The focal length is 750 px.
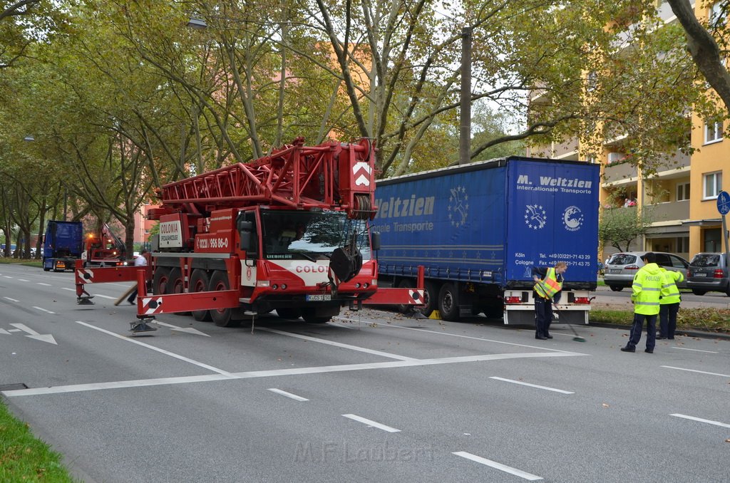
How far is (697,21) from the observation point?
45.3 ft

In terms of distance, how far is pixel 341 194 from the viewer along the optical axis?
539 inches

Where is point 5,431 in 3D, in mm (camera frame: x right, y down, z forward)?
(-2799, 1479, 5805)

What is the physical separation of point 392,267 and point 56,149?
30.0 m

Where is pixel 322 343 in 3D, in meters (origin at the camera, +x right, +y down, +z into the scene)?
(-0.71, 1.72, 12.55)

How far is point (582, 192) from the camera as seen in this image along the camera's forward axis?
16125 millimetres

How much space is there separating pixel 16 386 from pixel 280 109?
66.2 feet

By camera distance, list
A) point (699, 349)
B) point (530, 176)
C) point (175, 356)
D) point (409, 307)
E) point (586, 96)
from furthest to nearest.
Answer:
point (586, 96), point (409, 307), point (530, 176), point (699, 349), point (175, 356)

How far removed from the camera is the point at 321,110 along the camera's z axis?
1271 inches

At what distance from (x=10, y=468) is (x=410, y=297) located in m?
11.6

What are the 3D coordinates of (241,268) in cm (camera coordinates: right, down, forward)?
(-227, 50, 1369)

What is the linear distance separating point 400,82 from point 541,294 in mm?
13169

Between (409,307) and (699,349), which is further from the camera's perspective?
(409,307)

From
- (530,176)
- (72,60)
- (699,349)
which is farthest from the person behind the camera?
(72,60)

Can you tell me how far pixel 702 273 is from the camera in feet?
91.4

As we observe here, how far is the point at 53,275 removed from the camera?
4181 cm

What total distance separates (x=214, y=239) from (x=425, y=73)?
11.4 meters

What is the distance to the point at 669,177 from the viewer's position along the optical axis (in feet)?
138

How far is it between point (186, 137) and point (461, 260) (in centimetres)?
2526

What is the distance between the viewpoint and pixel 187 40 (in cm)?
2627

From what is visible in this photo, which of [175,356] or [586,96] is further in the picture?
[586,96]

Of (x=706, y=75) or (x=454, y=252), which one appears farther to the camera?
(x=454, y=252)

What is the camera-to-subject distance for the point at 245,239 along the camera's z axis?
1332cm
